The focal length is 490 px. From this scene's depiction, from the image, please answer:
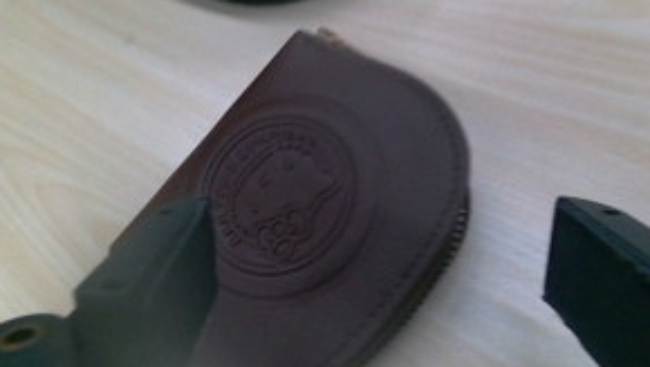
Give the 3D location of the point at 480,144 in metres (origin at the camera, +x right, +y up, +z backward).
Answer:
(0.054, 0.014, -0.168)

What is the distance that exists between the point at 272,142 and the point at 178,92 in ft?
0.288

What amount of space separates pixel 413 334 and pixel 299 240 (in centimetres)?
4.7

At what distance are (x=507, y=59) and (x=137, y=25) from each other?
0.580ft

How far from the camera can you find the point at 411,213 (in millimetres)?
129

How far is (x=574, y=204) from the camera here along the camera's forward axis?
0.090 m

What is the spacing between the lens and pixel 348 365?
0.124 meters

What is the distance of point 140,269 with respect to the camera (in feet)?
0.232

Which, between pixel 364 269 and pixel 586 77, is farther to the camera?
pixel 586 77

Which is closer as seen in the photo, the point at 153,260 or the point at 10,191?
the point at 153,260

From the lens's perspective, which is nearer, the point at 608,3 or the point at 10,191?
the point at 608,3

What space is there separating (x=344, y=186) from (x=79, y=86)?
167mm

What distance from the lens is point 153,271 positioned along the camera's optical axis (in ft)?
0.235

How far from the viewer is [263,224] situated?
0.141 meters

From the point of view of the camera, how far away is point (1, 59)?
26.6 centimetres

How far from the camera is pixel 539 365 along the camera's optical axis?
13.5 centimetres

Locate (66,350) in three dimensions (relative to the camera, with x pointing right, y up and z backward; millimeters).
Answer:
(-32, -21, -60)

